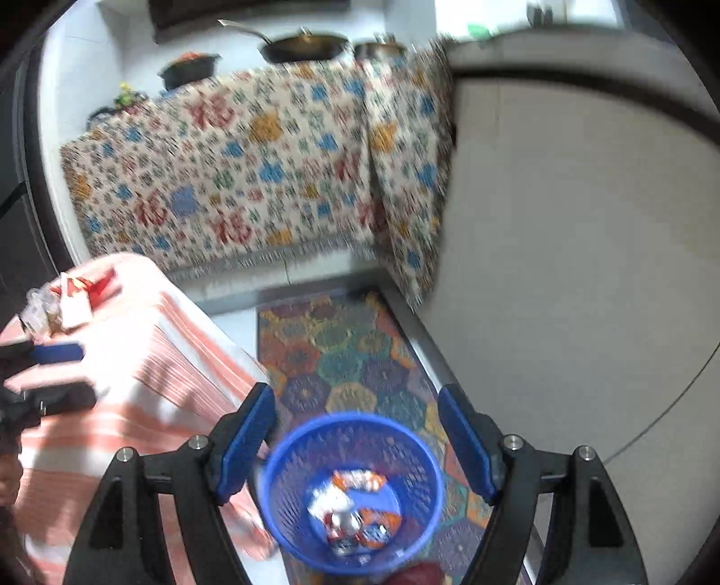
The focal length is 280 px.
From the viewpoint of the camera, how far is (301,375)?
0.78 meters

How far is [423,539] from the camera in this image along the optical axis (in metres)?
0.25

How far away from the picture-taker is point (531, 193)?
0.32m

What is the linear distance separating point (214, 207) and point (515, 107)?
770mm

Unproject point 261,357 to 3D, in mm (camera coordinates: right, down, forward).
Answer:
(-292, 141, 835)

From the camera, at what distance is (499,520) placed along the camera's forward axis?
45 mm

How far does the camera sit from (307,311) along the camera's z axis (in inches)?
39.73

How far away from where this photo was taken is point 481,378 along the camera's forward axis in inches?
21.24

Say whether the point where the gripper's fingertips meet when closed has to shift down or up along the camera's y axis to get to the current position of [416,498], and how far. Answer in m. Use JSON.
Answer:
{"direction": "down", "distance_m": 0.276}

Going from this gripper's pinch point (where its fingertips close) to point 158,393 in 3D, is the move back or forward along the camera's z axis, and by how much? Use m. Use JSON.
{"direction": "forward", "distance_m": 0.119}

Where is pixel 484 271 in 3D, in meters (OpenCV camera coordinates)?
(0.246, -0.078, 0.481)

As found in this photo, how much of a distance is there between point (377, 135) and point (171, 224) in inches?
25.19

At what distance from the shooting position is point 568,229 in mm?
273

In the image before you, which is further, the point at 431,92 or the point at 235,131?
the point at 235,131

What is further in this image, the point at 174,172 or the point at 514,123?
the point at 174,172

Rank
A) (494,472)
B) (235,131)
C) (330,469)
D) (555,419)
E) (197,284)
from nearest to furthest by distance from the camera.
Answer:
(494,472) → (555,419) → (330,469) → (235,131) → (197,284)

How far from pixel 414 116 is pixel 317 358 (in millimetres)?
707

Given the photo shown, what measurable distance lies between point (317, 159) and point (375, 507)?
86.4cm

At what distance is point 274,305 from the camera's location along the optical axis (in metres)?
1.03

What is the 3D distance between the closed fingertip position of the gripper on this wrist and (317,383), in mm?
662

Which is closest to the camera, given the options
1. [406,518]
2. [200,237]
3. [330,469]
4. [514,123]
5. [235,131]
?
[514,123]

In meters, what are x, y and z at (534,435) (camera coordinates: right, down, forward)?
(0.319, 0.219, 0.379)

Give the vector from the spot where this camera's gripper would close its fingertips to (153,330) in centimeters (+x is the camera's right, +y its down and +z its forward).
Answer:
(-24.2, -1.5, 13.9)

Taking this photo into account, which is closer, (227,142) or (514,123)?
(514,123)

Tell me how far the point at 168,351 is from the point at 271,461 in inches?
8.24

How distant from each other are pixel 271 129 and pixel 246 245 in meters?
0.36

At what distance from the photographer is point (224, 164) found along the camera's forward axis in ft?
2.04
